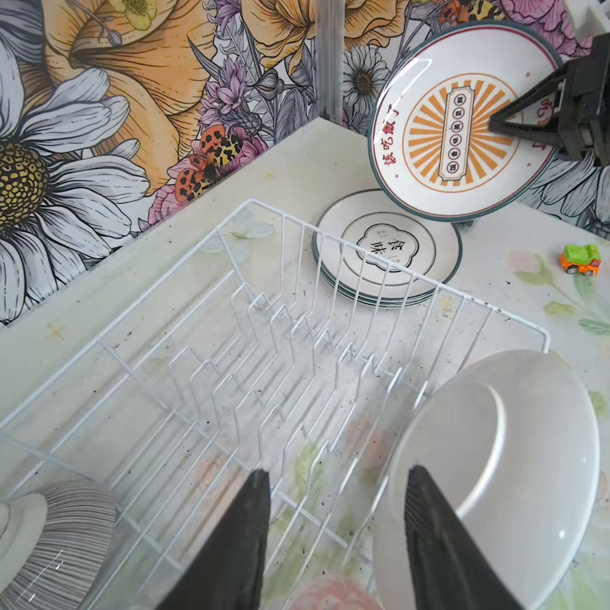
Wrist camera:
**Determine whether the bowl at (24, 557) lies to the left or right of the gripper fingers in image coordinates.
Options: left | right**
left

**Does the gripper move away from the dish rack at (245, 371) when it travels right?
Options: No | Yes**
Yes

**Picture-wise, does getting the white plate at (421, 244) to the dish rack at (245, 371) require moving it down or up?
Options: up | down**
down

